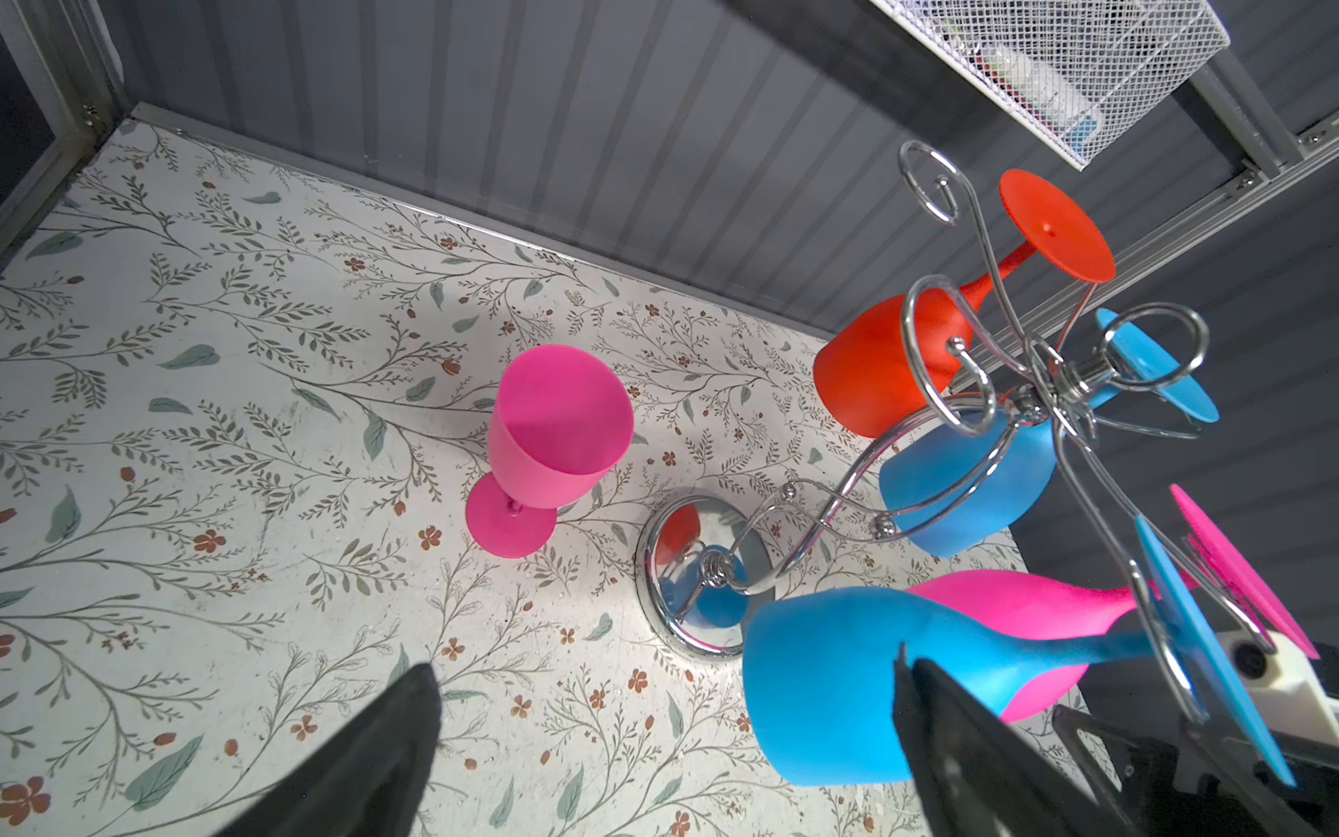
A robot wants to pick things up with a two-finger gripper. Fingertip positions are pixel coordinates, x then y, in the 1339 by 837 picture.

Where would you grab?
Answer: [[489, 400], [613, 473]]

